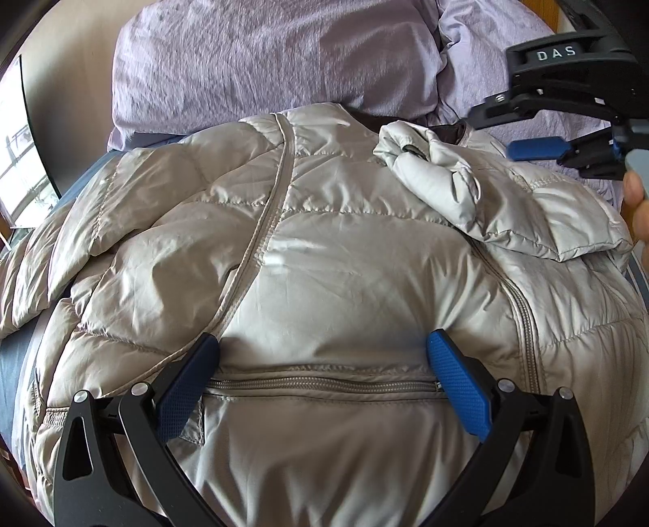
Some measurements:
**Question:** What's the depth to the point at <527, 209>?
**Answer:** About 0.138 m from the camera.

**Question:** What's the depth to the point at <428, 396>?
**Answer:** About 0.093 m from the camera.

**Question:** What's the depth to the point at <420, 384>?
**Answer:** About 0.096 m from the camera.

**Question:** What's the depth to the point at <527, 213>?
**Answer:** About 0.135 m from the camera.

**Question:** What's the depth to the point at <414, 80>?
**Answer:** About 0.278 m from the camera.

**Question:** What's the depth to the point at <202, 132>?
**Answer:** About 0.241 m from the camera.

